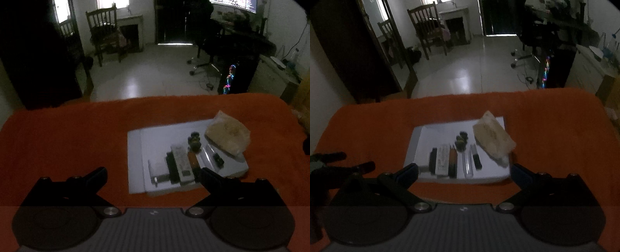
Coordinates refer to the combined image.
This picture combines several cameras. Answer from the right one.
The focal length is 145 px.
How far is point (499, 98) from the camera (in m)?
0.648
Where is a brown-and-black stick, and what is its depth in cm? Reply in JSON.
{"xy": [453, 160], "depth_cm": 47.6}
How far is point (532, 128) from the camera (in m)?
0.529
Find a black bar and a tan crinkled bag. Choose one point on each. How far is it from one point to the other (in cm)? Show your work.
Black bar: at (432, 160), depth ≈ 49.1 cm
Tan crinkled bag: at (493, 141), depth ≈ 45.0 cm
Gap in the image plane ≈ 21.6 cm
Depth gap = 49.1 - 45.0 = 4.1 cm
Straight-line distance = √(gap in the image plane² + depth gap²) = √(21.6² + 4.1²) = 22.0 cm
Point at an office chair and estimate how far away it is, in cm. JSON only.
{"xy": [529, 38], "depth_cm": 114.2}
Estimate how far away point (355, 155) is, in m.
0.595
